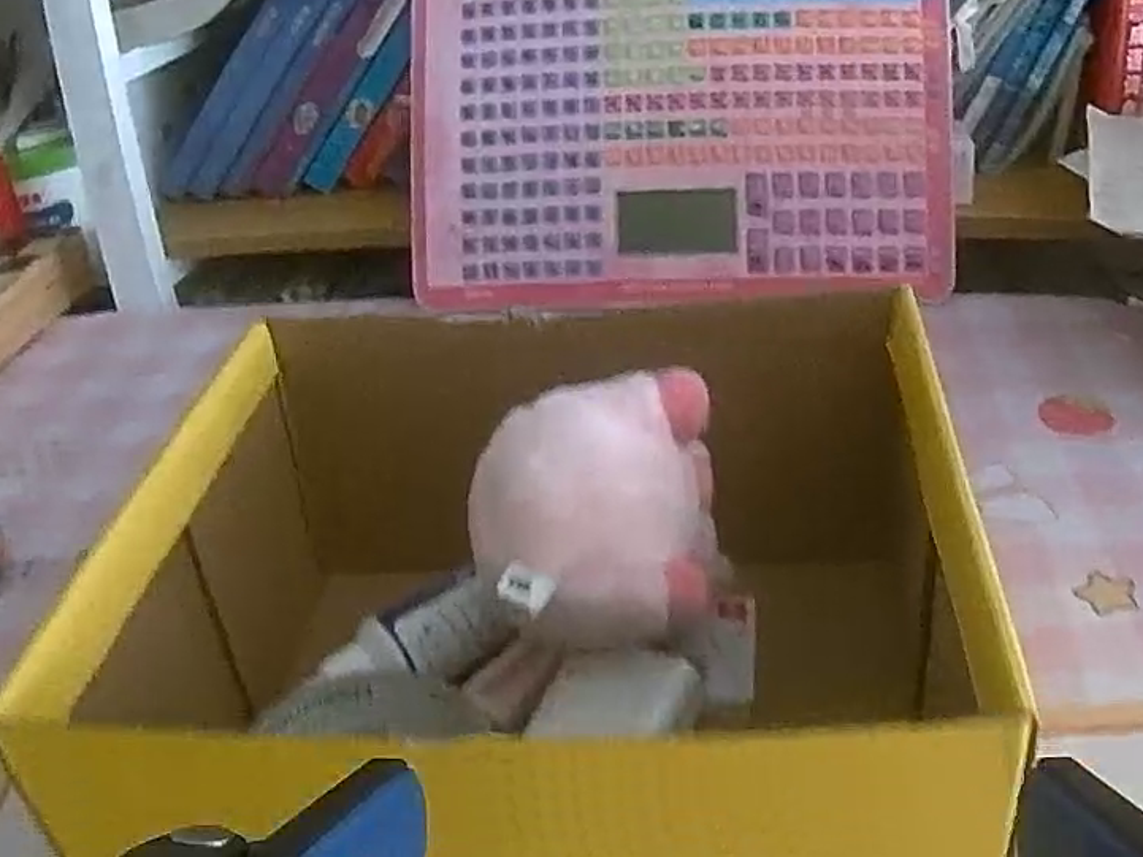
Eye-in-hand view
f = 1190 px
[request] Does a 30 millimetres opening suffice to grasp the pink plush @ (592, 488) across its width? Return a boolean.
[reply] False
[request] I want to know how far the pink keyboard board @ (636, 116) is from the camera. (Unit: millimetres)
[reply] 663
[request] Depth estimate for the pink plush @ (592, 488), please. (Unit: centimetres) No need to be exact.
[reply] 34
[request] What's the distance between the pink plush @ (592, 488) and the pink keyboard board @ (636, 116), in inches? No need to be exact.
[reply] 15
